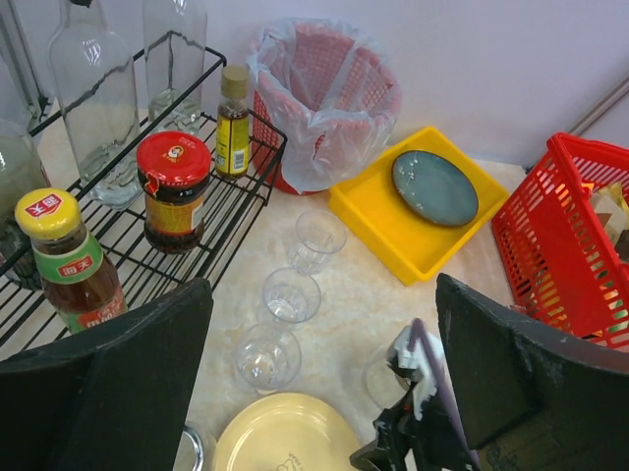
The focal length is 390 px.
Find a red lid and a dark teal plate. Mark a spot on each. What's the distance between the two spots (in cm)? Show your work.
Red lid: at (173, 157), depth ~ 35.3 cm
Dark teal plate: at (437, 191), depth ~ 86.1 cm
Difference in the image plane ~ 40.1 cm
Depth difference = 86.1 - 35.3 = 50.8 cm
Distance = sqrt(difference in the image plane**2 + depth difference**2) = sqrt(40.1**2 + 50.8**2) = 64.7 cm
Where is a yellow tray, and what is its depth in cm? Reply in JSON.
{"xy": [414, 245], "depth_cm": 76.3}
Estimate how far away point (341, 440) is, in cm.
51.1
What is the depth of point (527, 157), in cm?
105.5
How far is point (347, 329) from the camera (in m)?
0.621
